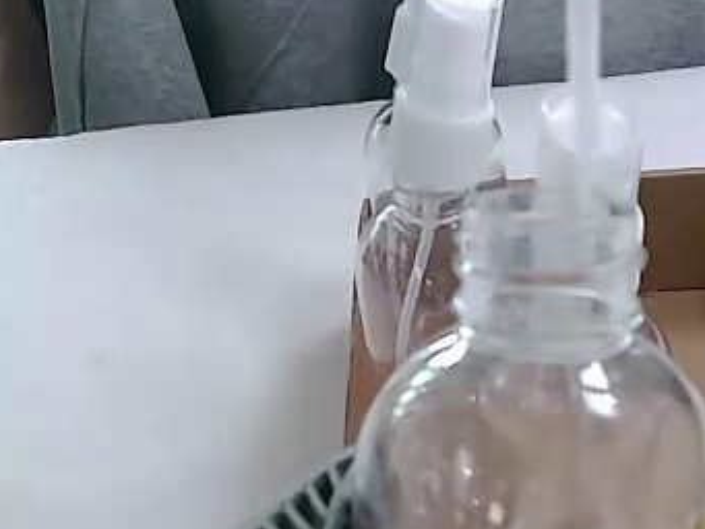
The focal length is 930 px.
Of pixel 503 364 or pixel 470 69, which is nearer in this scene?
pixel 503 364

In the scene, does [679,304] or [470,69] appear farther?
[679,304]

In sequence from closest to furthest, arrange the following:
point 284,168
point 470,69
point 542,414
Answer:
1. point 542,414
2. point 470,69
3. point 284,168

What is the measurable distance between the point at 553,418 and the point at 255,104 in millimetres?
496

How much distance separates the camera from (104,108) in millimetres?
559

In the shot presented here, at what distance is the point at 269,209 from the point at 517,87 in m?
0.163

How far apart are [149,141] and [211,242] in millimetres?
102

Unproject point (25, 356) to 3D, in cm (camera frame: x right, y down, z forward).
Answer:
(-11.7, 3.4, 35.7)

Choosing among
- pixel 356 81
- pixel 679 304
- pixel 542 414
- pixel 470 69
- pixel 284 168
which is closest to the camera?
pixel 542 414

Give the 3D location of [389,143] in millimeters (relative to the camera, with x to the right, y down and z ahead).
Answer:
(9, -30, 229)

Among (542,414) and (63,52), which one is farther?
(63,52)

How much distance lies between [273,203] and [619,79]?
0.205 meters

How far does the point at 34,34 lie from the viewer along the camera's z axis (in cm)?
156.6

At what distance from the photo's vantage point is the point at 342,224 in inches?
16.03

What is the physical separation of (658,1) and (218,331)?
0.303 metres

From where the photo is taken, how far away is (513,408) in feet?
0.320

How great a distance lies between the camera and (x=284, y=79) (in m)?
0.557

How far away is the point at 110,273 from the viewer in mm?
394

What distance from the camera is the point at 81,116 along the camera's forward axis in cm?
56.7

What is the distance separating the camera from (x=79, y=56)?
1.797 feet

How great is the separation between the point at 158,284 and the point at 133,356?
0.044 metres

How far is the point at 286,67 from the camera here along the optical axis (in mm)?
553

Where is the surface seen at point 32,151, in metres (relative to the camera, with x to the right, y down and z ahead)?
(-0.155, -0.055, 0.485)
